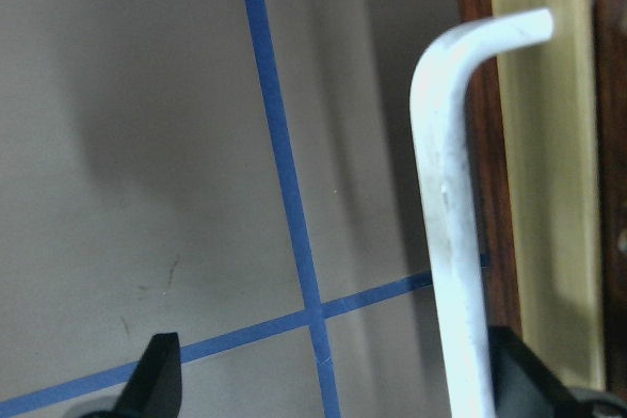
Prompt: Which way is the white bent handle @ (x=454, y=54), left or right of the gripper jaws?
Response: right

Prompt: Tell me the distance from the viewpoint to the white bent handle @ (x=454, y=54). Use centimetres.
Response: 13.0 centimetres

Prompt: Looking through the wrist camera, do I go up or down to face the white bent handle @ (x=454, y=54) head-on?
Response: up

